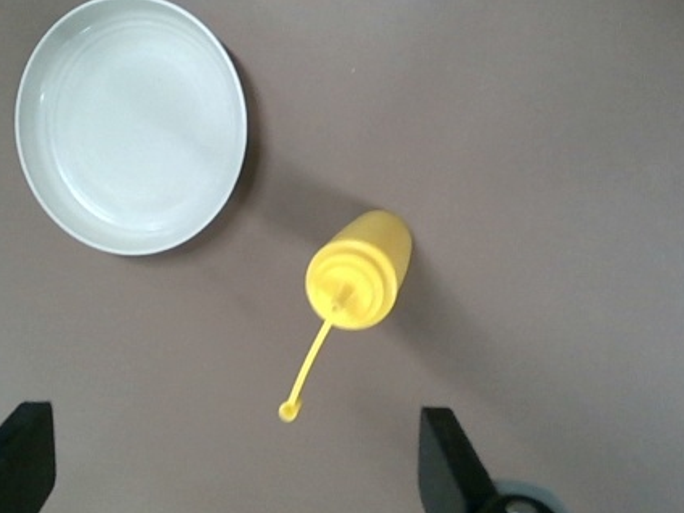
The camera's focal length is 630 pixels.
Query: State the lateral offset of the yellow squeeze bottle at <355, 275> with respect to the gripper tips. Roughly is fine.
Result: Right: 5 centimetres
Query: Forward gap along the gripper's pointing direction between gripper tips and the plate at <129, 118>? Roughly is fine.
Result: 34 centimetres
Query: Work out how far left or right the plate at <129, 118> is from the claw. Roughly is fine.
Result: Left: 11 centimetres
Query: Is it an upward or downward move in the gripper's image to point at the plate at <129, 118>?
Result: Up
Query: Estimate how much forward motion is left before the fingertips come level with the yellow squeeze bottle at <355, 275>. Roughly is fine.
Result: 15 centimetres
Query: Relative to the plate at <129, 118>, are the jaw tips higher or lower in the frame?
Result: Lower
